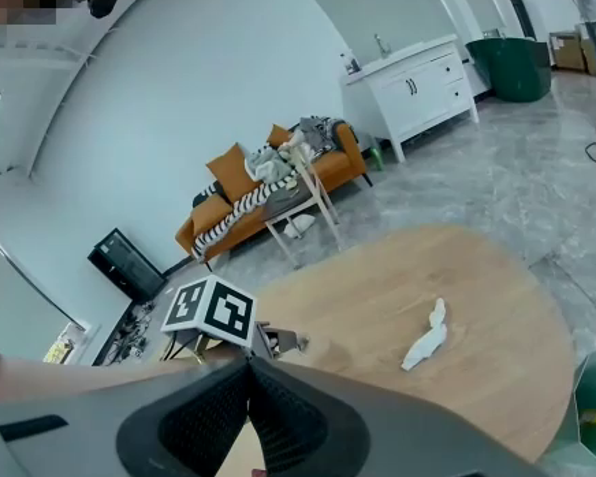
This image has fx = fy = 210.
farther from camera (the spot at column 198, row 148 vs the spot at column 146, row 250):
the spot at column 146, row 250
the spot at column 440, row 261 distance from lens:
0.37 metres
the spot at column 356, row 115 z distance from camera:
1.92 metres
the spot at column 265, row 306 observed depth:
0.51 metres
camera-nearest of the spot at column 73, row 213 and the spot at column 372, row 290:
the spot at column 372, row 290
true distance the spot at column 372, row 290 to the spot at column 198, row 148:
2.13 metres
